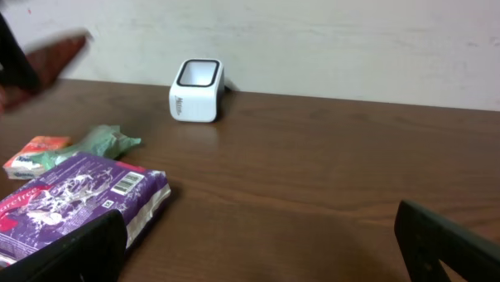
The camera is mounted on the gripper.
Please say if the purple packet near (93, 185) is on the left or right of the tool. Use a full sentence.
With the gripper as reference, the purple packet near (93, 185) sits to the left.

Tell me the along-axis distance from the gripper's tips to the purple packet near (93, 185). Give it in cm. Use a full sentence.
Along where the gripper points, the separation between its tips and the purple packet near (93, 185) is 14.7 cm.

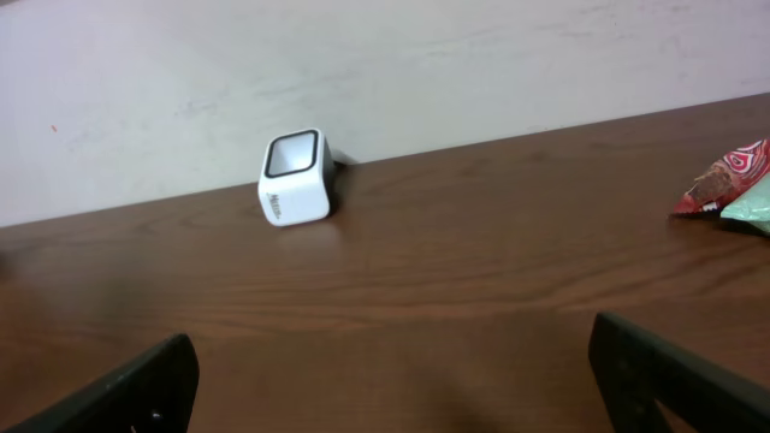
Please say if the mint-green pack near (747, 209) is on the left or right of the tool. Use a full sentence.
With the gripper as reference, the mint-green pack near (747, 209) sits to the right.

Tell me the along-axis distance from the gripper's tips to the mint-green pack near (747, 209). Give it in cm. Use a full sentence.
Along where the gripper points, the separation between its tips and the mint-green pack near (747, 209) is 20.5 cm.

